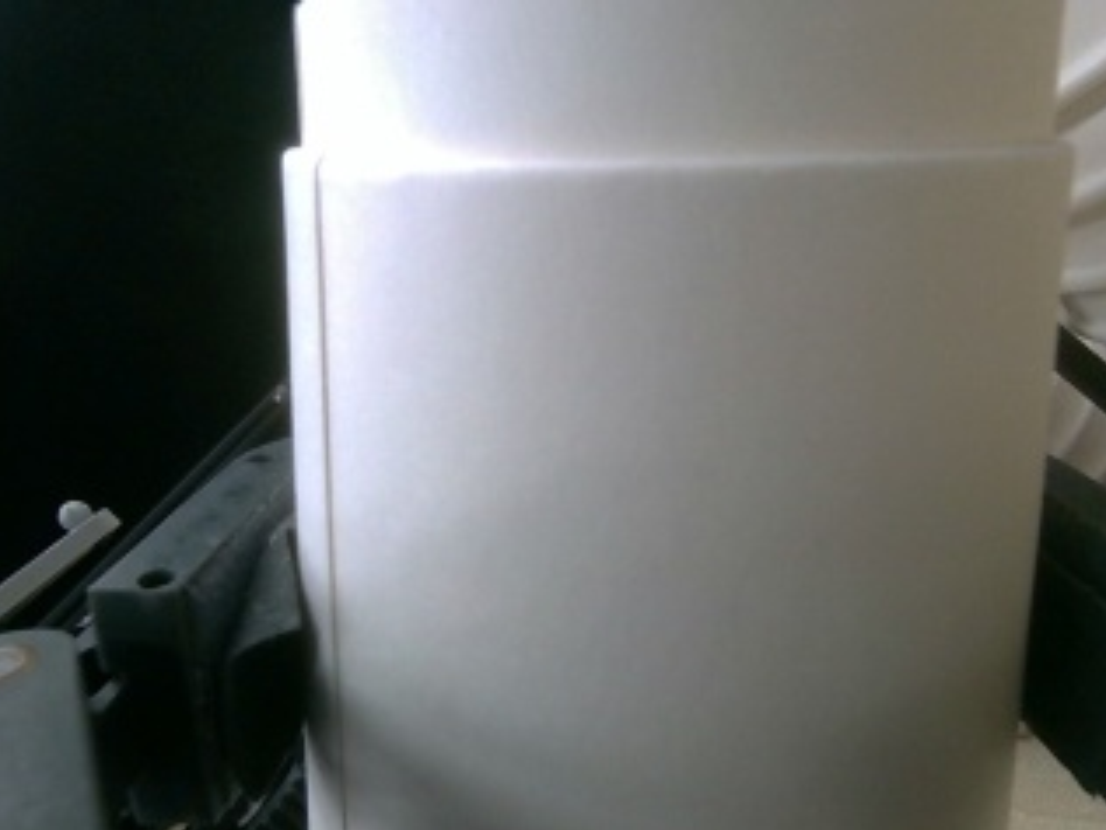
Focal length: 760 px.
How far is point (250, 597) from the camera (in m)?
0.068
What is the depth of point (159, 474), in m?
1.162
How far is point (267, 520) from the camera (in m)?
0.074
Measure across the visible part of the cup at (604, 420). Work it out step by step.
Real size ~ 6.3 cm
Opposite edges: (295, 420), (1041, 420)
Size in pixels = 1041 - 295 = 746 px
